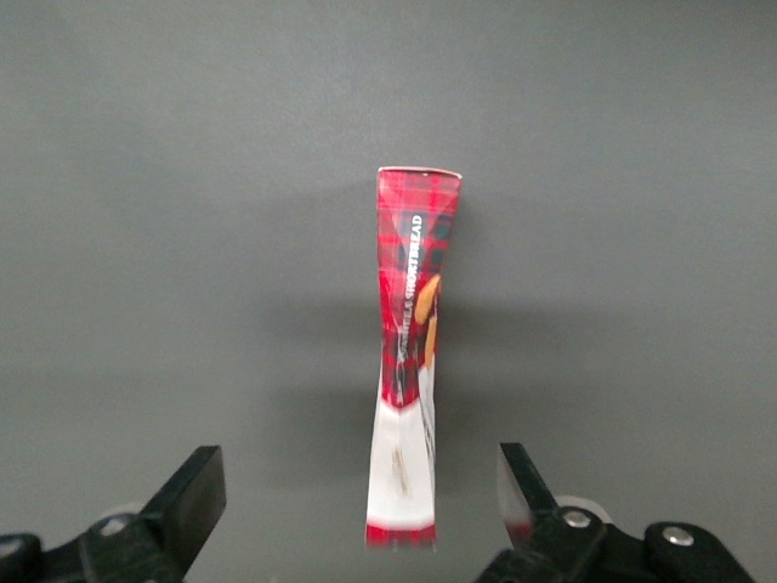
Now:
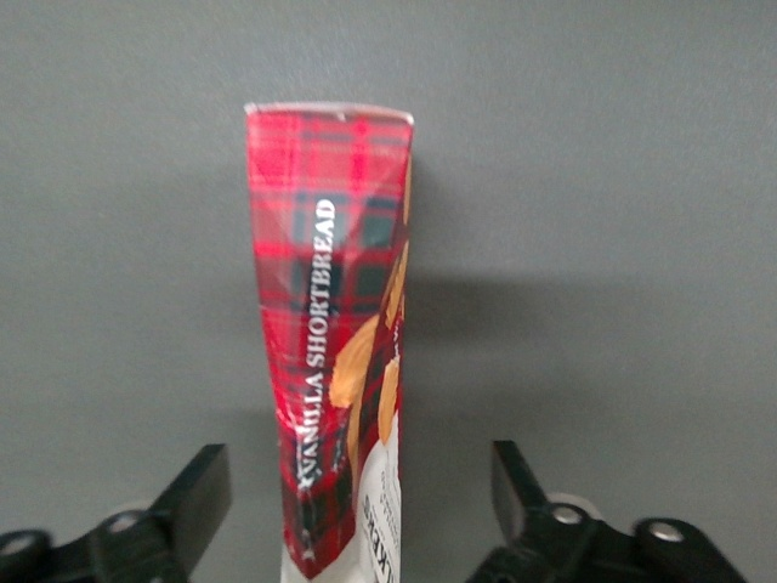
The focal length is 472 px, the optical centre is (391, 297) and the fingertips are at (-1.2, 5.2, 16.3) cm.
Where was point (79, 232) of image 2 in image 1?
[230, 232]
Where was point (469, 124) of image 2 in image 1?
[497, 170]
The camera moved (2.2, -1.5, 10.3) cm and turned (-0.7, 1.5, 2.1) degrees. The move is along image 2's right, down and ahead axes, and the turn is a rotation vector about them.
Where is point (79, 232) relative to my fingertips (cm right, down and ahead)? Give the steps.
In image 1: (230, 232)
Lens distortion: small
Without the rotation = (230, 232) rotated by (0.7, -1.5, -2.1) degrees = (213, 232)
Parallax in x = 213 - 79 = 134 px
Pixels from centre = 213 - 391 = -178 px
Depth = (focal length · move right - pixels from centre · move ahead) / parallax = (472 · 2.2 - (-178) · 10.3) / 134 = (1038.4 - (-1833.4)) / 134 = 2871.8 / 134 = 21.4 cm
Right of the camera ≈ -14.3 cm
Down from the camera ≈ -3.0 cm
From the fingertips = (right, down, depth) - fingertips = (-14.3, -3.0, 21.4) - (-1.2, 5.2, 16.3) = (-13.1, -8.2, 5.1) cm
If I closed now, would that point be between the fingertips? no
